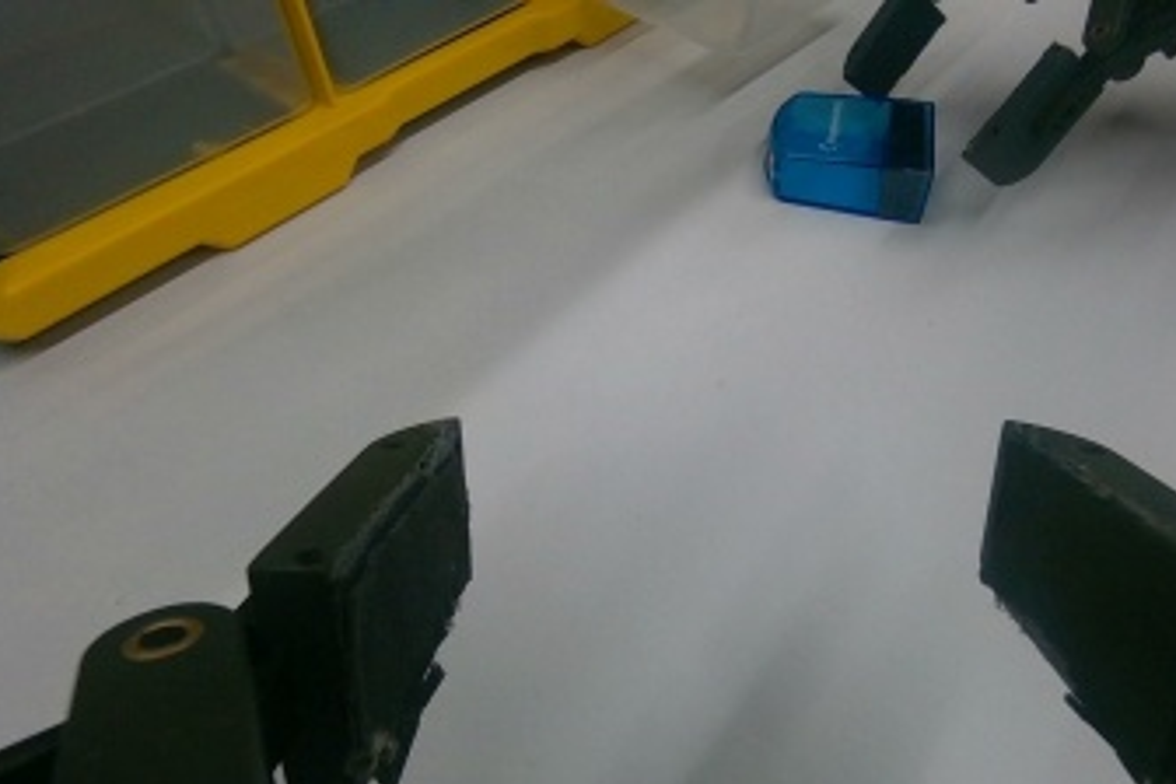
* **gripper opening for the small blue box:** 5.6 cm
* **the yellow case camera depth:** 25.3 cm
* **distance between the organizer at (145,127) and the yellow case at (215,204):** 2.9 cm
